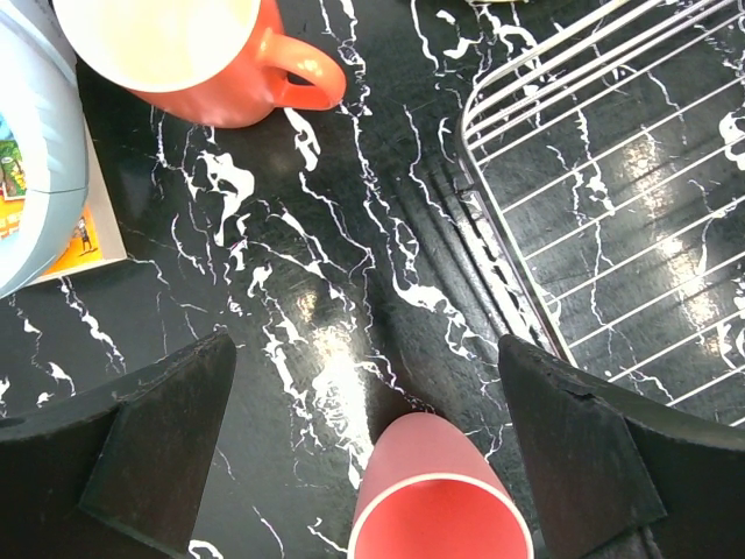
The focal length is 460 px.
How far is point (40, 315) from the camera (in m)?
0.289
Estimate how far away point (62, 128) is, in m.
0.211
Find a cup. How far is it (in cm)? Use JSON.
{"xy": [190, 41], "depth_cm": 25.8}
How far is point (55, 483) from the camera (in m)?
0.064
